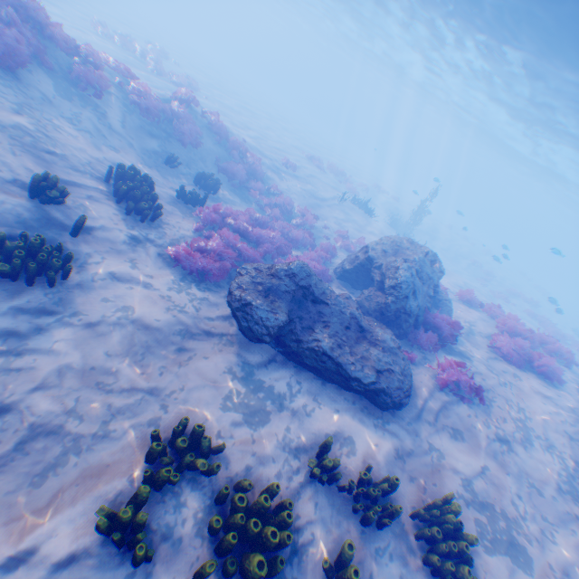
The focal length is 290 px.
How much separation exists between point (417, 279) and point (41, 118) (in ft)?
40.0

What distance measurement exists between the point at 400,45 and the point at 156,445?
41945mm

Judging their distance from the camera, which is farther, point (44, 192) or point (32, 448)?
point (44, 192)

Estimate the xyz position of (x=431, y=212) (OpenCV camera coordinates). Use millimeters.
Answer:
(24040, -13050, 48844)

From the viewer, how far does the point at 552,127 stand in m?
25.5

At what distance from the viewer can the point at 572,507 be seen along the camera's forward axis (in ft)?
21.4

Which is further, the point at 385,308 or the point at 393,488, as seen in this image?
the point at 385,308

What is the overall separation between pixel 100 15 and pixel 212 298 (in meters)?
35.9

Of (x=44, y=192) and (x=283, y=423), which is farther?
(x=44, y=192)

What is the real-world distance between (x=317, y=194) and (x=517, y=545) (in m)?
20.1

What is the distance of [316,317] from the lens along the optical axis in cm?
714

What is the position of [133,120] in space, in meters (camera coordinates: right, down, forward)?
(-6.32, -6.83, 11.72)

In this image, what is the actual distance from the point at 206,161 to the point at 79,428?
523 inches

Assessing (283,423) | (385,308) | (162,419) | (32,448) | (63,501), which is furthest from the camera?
(385,308)

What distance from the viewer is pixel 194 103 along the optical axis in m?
14.6

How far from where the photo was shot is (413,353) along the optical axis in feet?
27.8

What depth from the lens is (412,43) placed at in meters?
28.6

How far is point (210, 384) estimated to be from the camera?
19.0ft

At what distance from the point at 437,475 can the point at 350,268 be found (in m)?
7.23

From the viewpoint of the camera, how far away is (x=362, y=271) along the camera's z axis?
11156mm

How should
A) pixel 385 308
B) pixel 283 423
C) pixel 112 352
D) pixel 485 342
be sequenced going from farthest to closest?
1. pixel 485 342
2. pixel 385 308
3. pixel 283 423
4. pixel 112 352

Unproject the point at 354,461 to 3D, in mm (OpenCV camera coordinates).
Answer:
(1265, 3370, 5660)

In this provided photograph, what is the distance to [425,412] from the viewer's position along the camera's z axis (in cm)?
717
